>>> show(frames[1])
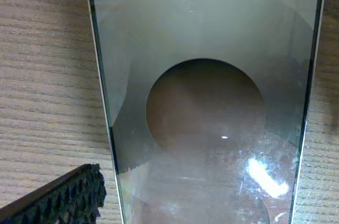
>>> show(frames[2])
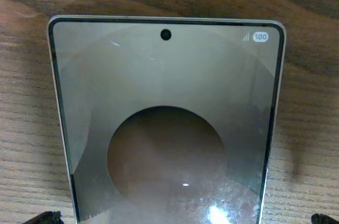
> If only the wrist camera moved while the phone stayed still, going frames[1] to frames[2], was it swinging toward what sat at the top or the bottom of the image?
the top
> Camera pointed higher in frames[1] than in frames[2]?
no
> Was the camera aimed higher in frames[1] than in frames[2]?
no
